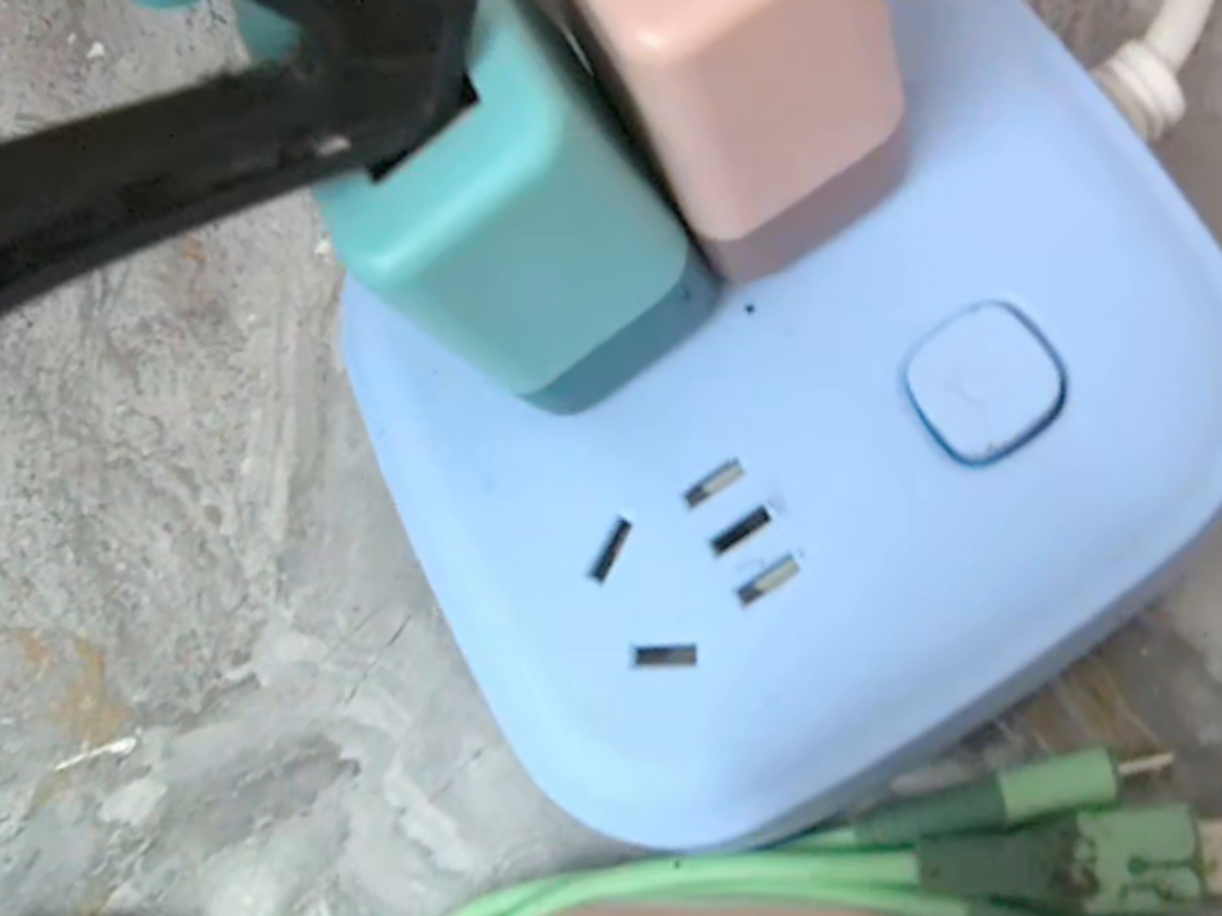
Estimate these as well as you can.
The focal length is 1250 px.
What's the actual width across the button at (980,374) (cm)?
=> 1.6 centimetres.
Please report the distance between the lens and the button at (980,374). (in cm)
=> 13.8 centimetres.
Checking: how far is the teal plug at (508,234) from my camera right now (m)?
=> 0.118 metres.
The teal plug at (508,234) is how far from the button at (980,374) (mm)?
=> 55 millimetres.
